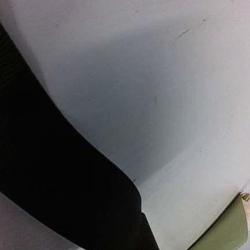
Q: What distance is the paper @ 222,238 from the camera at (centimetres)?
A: approximately 33 cm
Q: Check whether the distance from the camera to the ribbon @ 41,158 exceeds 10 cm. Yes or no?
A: no
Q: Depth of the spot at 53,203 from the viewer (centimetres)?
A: approximately 6 cm
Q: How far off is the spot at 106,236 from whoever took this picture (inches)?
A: approximately 3 in
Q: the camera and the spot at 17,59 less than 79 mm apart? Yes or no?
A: yes
